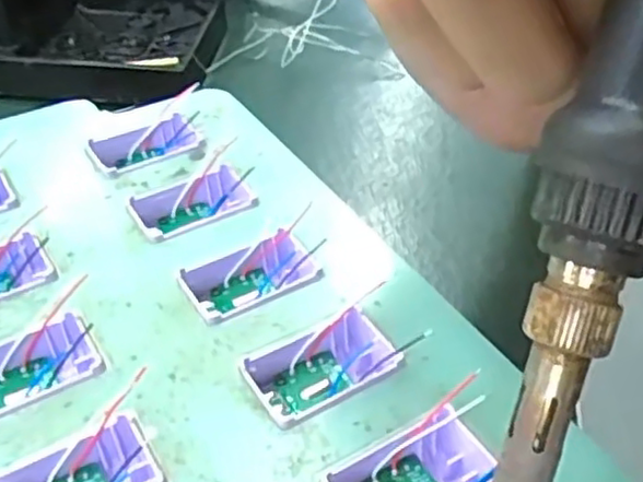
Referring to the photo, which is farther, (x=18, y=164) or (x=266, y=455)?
(x=18, y=164)

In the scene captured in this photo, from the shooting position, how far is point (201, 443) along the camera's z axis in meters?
0.142

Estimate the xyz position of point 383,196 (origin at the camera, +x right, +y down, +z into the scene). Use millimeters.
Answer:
(21, -15, 248)

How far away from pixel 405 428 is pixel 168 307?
0.198 ft

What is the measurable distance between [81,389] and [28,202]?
6.7 cm

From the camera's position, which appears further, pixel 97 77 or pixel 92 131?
pixel 97 77

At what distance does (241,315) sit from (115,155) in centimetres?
8.3

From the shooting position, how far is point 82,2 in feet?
1.085

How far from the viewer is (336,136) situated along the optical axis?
10.79 inches

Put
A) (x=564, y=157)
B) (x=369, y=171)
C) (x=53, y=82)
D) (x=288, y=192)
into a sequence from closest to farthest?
(x=564, y=157) → (x=288, y=192) → (x=369, y=171) → (x=53, y=82)

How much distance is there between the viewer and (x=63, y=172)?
0.671 feet

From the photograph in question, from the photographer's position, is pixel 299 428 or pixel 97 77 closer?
pixel 299 428

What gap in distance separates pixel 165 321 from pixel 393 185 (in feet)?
0.363

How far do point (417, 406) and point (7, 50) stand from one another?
22.1cm

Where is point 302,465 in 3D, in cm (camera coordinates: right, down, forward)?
(-0.4, 4.2, 13.9)

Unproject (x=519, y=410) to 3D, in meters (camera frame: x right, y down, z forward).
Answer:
(0.030, 0.026, 0.111)

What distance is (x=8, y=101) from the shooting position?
29.0cm

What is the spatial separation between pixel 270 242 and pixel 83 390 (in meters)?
0.059

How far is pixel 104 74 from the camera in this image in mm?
279

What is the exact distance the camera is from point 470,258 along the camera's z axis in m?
0.226

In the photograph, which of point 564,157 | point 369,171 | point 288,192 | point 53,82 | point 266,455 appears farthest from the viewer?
point 53,82

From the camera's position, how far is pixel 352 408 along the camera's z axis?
14.9 centimetres

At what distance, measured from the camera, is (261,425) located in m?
0.145
